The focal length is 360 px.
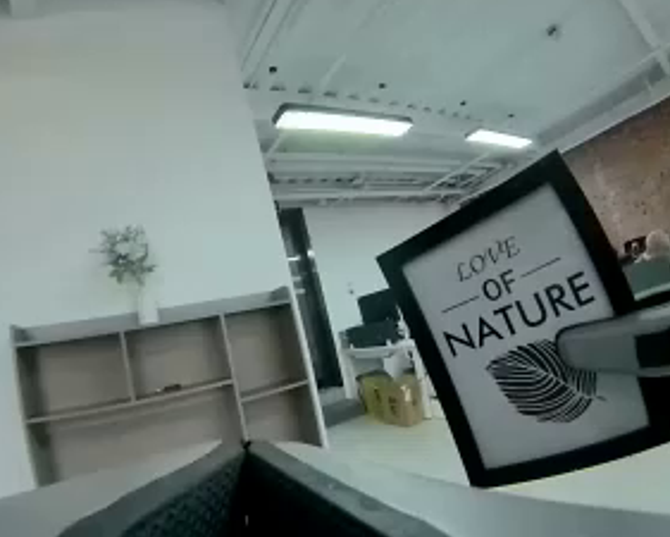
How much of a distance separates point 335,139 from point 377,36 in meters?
1.531

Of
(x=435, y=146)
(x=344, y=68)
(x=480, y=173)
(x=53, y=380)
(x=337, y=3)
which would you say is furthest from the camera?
(x=480, y=173)

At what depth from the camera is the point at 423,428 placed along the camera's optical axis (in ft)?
11.488

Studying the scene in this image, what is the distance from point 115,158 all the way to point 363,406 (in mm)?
3945

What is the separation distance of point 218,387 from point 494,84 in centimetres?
401.4

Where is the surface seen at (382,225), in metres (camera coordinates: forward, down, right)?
(5.950, -0.695, 0.782)

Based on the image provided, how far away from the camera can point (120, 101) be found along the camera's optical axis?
1240mm

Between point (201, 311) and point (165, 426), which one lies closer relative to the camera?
point (165, 426)

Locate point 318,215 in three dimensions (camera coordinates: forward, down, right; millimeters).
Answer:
(5332, -778, -234)

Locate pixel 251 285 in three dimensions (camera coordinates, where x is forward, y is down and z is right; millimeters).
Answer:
(1361, 65, -319)

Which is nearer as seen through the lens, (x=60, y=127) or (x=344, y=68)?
(x=60, y=127)

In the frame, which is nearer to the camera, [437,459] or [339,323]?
[437,459]

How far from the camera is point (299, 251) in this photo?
508.4cm

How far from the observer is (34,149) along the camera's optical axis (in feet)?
3.290

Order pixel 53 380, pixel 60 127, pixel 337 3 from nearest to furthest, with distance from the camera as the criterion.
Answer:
pixel 53 380 → pixel 60 127 → pixel 337 3

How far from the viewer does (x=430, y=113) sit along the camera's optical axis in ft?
13.019

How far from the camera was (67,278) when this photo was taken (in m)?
0.988

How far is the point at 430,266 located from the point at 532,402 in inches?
4.74

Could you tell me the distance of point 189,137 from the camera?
4.504 feet

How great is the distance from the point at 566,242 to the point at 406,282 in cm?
11.3

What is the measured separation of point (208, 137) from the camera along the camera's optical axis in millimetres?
1424

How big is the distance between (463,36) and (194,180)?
105.69 inches

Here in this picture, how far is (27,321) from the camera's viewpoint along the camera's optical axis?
884 mm
